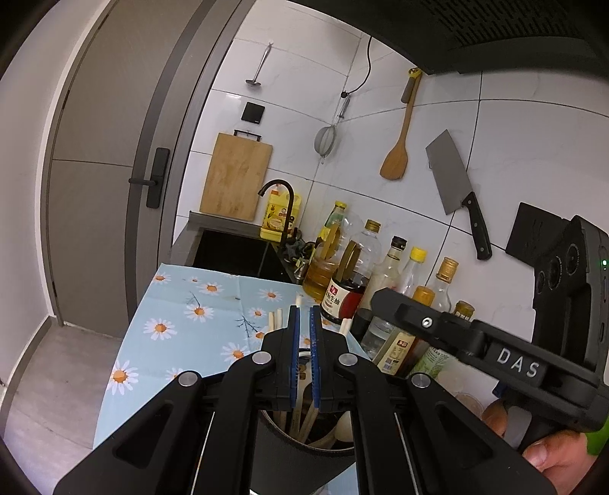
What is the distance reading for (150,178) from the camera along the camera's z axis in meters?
0.86

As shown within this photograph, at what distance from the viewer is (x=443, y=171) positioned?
1.350 ft

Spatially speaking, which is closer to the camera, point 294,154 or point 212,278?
point 212,278

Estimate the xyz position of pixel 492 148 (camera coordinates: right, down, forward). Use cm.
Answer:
(35.4, -20.2, 30.5)

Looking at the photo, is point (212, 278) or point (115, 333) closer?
point (212, 278)

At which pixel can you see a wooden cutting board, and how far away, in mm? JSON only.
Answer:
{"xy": [236, 175], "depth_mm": 968}

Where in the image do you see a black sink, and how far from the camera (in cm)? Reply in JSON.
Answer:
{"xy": [232, 251], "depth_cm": 101.0}

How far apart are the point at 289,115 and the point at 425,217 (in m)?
0.81

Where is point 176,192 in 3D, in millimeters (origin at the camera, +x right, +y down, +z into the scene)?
(-590, -286, 929)

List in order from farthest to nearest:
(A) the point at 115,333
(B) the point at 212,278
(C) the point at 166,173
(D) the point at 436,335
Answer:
(A) the point at 115,333 > (C) the point at 166,173 > (B) the point at 212,278 > (D) the point at 436,335

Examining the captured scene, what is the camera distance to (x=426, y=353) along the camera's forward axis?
34.2 centimetres

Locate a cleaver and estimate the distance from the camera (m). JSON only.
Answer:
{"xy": [452, 178], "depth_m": 0.388}

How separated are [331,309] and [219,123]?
0.90 metres

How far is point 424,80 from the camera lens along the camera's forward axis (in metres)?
0.47

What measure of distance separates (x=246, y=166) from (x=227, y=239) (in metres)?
0.33

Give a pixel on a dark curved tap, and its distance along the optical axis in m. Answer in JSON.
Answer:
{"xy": [290, 205], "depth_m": 0.949}

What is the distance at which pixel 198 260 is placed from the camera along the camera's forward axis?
687 millimetres

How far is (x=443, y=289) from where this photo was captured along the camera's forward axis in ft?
1.16

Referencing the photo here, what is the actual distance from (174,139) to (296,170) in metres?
0.60

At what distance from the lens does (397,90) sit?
0.58 metres

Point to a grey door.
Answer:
(99, 190)

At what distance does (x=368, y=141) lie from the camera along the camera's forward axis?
0.71m
